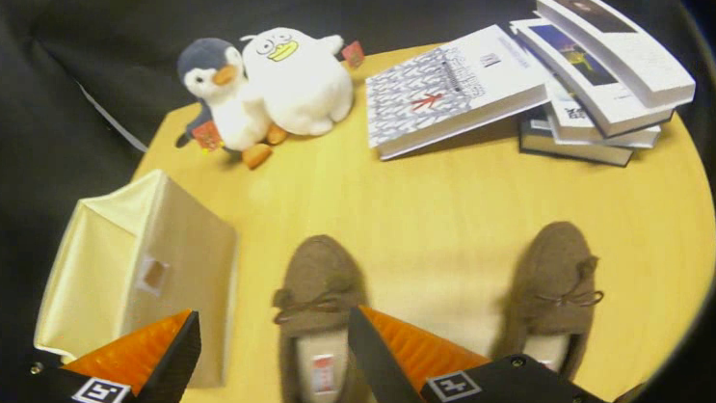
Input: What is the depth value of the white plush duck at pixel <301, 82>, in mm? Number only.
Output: 345
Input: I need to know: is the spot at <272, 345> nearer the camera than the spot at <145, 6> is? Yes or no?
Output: yes
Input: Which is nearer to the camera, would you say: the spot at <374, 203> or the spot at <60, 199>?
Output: spot at <374, 203>
